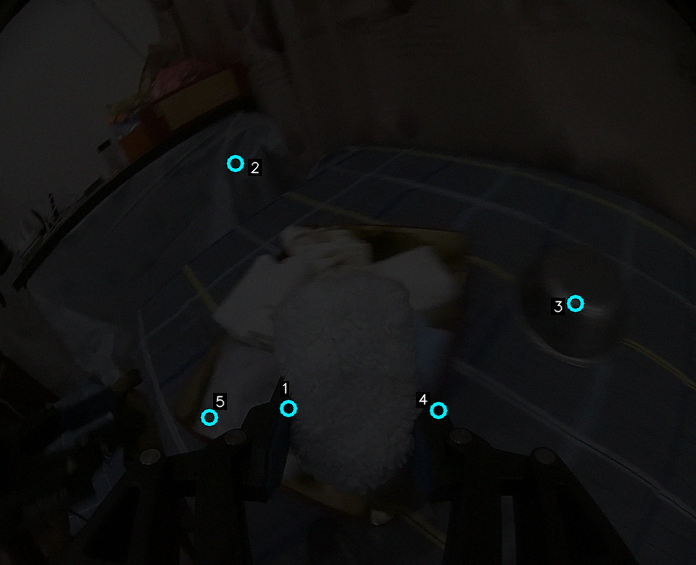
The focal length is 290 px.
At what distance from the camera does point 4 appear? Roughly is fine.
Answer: Relative to the camera, point 4 sits at a depth of 3 inches.
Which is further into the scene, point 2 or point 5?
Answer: Of point 2 and point 5, the camera is farther from point 2.
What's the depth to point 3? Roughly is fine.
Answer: Looking through the camera, point 3 is about 7 inches away.
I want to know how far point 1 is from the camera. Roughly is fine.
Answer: Point 1 is at a depth of 4 inches.
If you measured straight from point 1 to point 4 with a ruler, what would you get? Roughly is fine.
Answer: Point 1 and point 4 sit about 2 inches from each other.
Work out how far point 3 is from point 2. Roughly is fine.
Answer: Point 2 lies at a distance from point 3 of about 35 inches.
